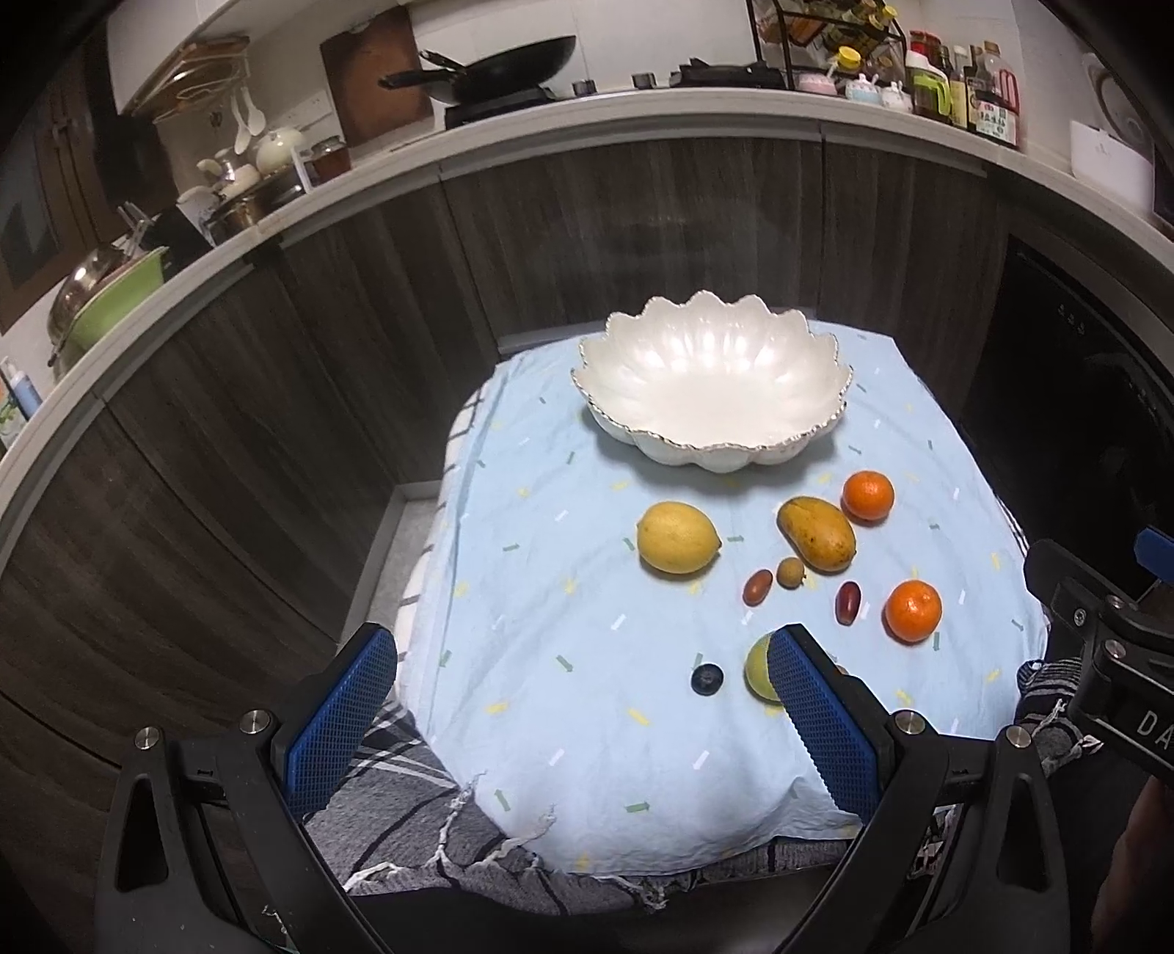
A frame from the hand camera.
**The blueberry seen at (706, 677) needs to end up where the lemon seen at (679, 538) is; how far left/right, up/down and forward/back should it go by the camera's axes? Give it in centimetres. Use signs: + is right and up and forward.**
-1.4, 9.1, 4.0

**The light blue cloth seen at (552, 657) stays put; to reach it, must the white scalloped bowl seen at (706, 382) move farther from the camera or closer to it?**
closer

**Would the lemon be too wide to fit between fingers spread 10 centimeters apart? Return a boolean.**
False

**Image question: is the white scalloped bowl seen at (706, 382) up or down from the lemon?**
up

